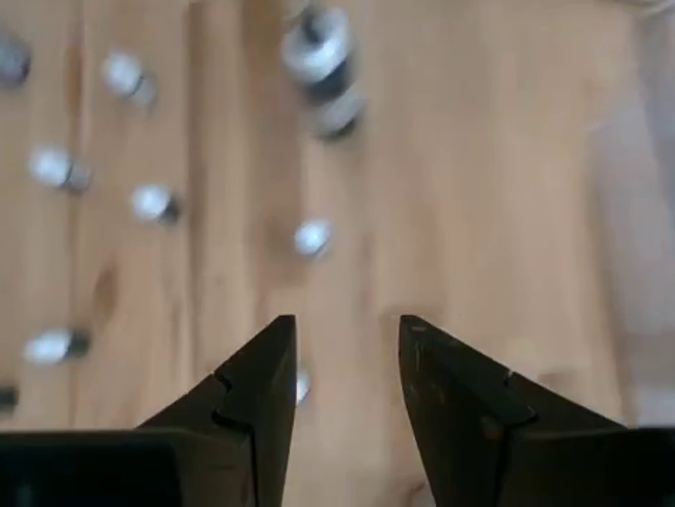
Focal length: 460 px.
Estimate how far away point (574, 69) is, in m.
0.296
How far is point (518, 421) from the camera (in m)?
0.059
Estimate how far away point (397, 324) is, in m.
0.293
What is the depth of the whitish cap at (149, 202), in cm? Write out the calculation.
Physical size ≈ 2.5 cm
Edges: (132, 202), (170, 202)
Size in the image = 170 - 132 = 38 px
Distance = focal length · physical size / size in the image = 460 · 2.5 / 38 = 30.3 cm
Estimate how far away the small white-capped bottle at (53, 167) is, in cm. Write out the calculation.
Physical size ≈ 4.2 cm
Edges: (32, 160), (89, 179)
Size in the image = √((89 - 32)² + (179 - 160)²) = 60 px
Distance = focal length · physical size / size in the image = 460 · 4.2 / 60 = 32.2 cm
